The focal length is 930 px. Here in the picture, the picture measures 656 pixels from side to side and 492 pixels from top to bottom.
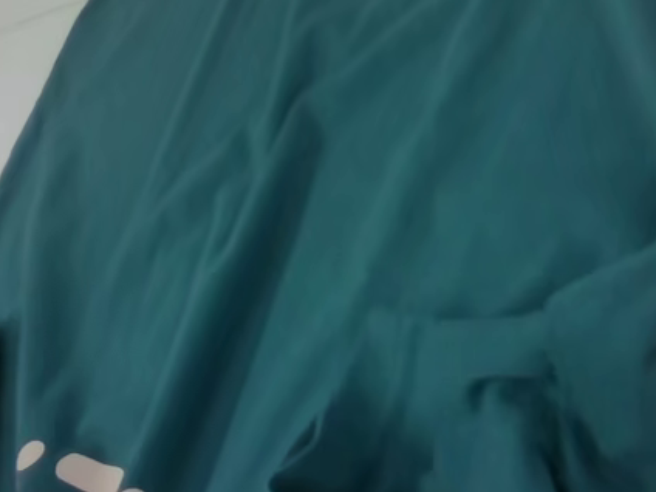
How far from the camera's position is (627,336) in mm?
236

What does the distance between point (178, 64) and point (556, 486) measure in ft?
1.11

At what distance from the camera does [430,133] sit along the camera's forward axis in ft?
1.12

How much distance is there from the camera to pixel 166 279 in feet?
1.30

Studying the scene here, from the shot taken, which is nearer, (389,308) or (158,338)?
(389,308)

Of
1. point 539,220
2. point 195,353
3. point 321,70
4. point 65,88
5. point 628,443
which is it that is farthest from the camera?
point 65,88

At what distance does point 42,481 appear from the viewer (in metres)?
0.36

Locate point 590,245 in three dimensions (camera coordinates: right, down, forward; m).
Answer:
(0.075, 0.000, 0.269)

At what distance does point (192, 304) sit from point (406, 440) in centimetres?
11.4

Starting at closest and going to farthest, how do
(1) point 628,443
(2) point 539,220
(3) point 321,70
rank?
(1) point 628,443 < (2) point 539,220 < (3) point 321,70

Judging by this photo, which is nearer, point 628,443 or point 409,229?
point 628,443

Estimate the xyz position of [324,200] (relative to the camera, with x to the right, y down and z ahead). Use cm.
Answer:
(-0.1, -1.8, 35.9)

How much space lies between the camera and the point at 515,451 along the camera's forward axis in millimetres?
242

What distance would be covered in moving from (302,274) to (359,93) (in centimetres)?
8.6

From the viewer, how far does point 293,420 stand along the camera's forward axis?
0.30 m

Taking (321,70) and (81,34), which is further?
(81,34)

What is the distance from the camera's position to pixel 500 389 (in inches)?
9.88

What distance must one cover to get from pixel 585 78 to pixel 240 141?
6.63 inches

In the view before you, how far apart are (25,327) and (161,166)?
0.10 m

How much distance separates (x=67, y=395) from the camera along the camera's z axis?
39.2cm

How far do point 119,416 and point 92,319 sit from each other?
0.07 metres

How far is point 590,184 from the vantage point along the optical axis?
28.1 centimetres

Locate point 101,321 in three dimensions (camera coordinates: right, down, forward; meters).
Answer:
(-0.099, 0.033, 0.411)
